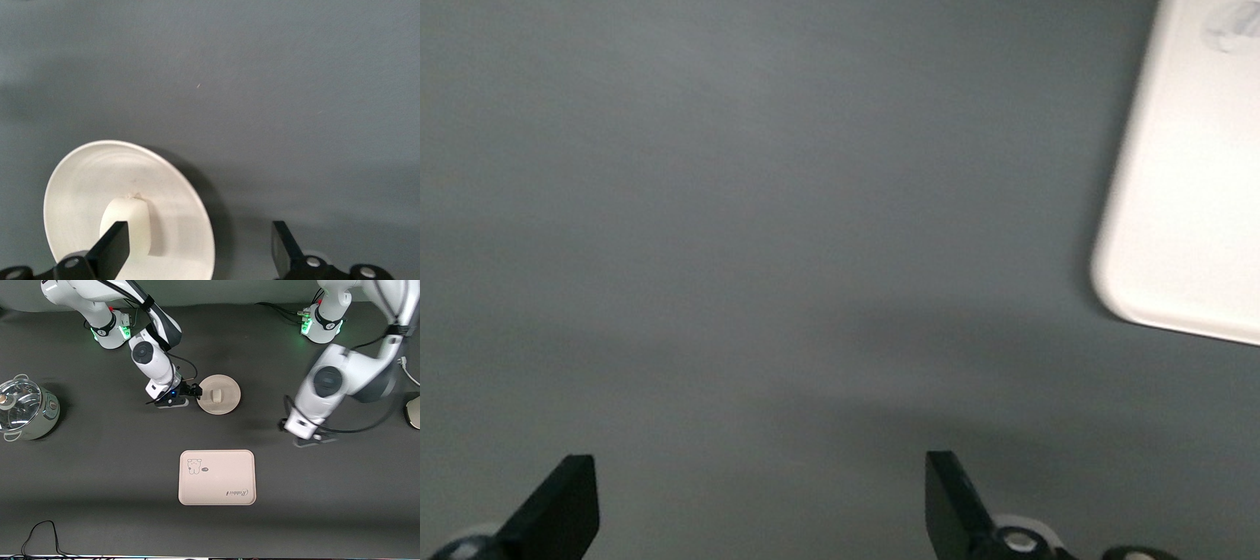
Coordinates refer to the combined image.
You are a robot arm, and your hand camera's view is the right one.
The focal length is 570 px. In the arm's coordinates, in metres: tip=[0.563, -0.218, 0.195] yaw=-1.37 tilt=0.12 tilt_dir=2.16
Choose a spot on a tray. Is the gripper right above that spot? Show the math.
Tray: pixel (1195, 169)
Going straight down, the gripper lands at: (820, 328)
Error right in the image: about 0.221 m
Error up in the image: about 0.097 m
Image right, in the arm's axes = (cos(yaw), sin(yaw)) = (cos(-1.37), sin(-1.37)) = (0.199, -0.980)
Image up, in the arm's axes = (-sin(yaw), cos(yaw)) = (0.980, 0.199)
Move = error right * image right + error up * image up = 0.221 * (0.199, -0.980) + 0.097 * (0.980, 0.199) = (0.139, -0.197) m
Target = tip + move = (0.563, -0.218) + (0.139, -0.197) = (0.702, -0.415) m
Distance to move = sqrt(0.139^2 + (-0.197)^2) = 0.241 m
Lined up (within 0.02 m)? 0.241 >= 0.02, so no
